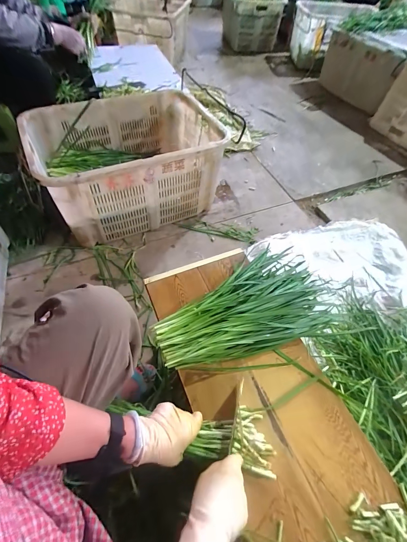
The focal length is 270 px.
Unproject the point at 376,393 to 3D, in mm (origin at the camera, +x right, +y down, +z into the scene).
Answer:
(506, 359, 794)

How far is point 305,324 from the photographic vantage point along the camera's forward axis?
675 mm

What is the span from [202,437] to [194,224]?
89.6 centimetres

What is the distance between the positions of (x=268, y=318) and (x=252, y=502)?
1.150 ft

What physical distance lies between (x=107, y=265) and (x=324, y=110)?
1955mm

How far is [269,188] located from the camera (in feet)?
4.740

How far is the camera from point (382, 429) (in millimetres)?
747

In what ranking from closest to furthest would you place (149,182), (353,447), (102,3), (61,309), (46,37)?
(61,309)
(353,447)
(149,182)
(46,37)
(102,3)

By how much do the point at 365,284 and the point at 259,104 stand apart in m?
1.780

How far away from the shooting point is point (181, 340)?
598 millimetres

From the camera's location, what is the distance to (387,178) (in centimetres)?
163.4

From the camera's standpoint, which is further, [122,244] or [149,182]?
[122,244]

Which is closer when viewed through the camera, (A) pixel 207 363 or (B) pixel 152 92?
(A) pixel 207 363

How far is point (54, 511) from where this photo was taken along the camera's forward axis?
35.4cm

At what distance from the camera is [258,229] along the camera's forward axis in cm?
124.6

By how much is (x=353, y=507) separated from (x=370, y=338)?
559mm

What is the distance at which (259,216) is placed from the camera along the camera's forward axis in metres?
1.303

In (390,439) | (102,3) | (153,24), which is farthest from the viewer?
(153,24)

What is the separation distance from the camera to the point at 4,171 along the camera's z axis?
1.398 m

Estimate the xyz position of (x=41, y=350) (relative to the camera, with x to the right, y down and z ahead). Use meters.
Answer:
(-0.229, 0.112, 0.384)

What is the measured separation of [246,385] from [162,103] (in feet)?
3.976

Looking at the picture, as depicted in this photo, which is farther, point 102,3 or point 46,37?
point 102,3

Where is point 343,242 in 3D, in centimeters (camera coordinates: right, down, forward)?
(62.5, -12.6, 121.5)
